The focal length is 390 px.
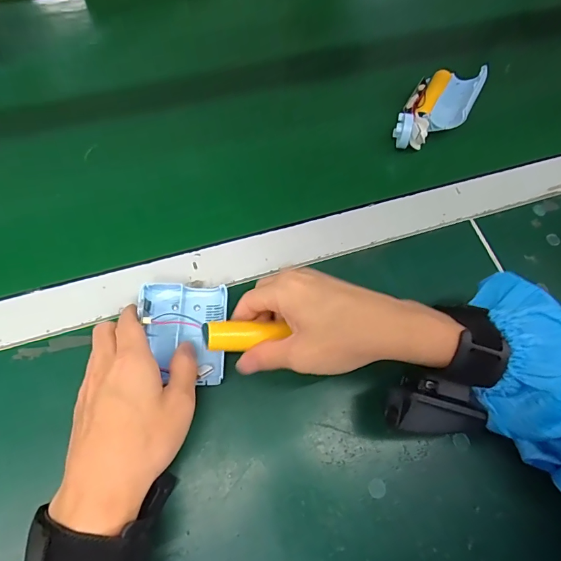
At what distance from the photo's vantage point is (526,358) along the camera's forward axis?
0.240 metres

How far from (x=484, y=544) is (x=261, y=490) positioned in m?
0.167

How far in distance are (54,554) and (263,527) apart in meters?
0.136

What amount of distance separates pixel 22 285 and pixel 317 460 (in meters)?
1.297

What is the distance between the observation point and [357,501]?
292mm

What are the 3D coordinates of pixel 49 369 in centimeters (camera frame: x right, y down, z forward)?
(-18.6, 7.2, 31.5)

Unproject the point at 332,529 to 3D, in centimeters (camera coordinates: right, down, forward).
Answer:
(3.8, 18.1, 28.5)

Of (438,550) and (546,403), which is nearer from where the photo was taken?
(546,403)

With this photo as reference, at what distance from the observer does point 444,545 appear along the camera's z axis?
0.284 m

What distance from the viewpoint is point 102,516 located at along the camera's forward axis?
0.208 meters

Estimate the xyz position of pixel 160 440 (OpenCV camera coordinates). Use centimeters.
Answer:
(-7.3, 9.7, 23.7)

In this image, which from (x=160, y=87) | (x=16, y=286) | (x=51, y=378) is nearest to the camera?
(x=51, y=378)

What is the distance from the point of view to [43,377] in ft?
1.025

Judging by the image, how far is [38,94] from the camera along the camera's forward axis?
0.554 metres

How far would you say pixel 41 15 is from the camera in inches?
20.50

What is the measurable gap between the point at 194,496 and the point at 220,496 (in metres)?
0.019

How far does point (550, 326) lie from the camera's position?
0.251m

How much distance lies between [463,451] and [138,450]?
0.242 metres

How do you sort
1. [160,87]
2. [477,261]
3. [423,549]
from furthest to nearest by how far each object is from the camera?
1. [160,87]
2. [477,261]
3. [423,549]

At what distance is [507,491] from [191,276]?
305mm

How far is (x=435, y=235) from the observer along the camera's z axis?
38.4cm

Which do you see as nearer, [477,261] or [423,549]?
[423,549]

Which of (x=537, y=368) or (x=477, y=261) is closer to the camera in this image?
(x=537, y=368)
